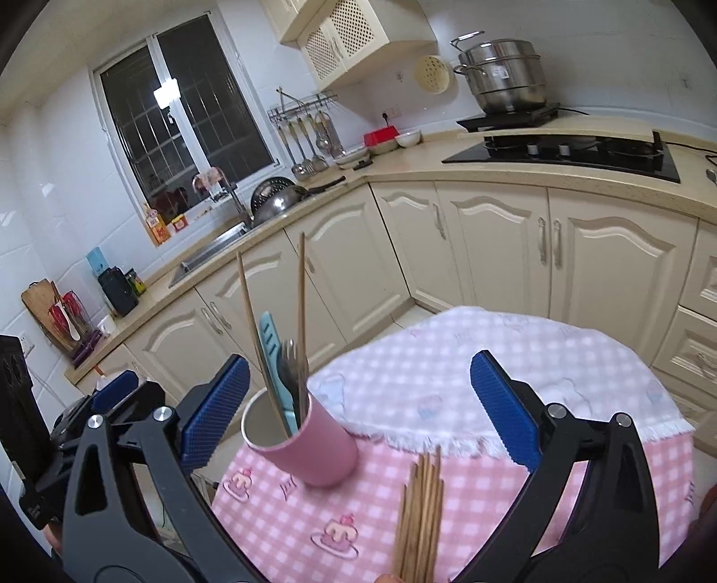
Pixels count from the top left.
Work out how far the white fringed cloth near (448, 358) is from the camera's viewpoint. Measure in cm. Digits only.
33.2
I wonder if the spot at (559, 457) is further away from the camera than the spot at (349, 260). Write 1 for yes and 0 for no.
0
